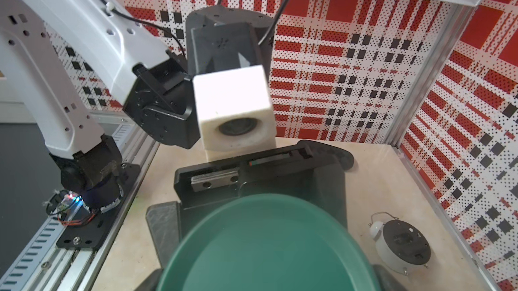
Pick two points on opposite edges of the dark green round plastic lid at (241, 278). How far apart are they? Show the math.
Physical size ≈ 7.1 cm
Opposite edges: (161, 278), (375, 278)
Size in the image = 375 - 161 = 214 px
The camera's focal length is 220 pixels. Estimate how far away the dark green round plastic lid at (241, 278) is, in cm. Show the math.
Depth = focal length * physical size / size in the image = 220 * 7.1 / 214 = 7.3 cm
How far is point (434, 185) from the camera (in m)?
0.630
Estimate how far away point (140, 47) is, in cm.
22.3
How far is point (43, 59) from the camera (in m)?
0.282
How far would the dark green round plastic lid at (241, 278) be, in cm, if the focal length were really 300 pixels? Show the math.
Depth = focal length * physical size / size in the image = 300 * 7.1 / 214 = 10.0 cm
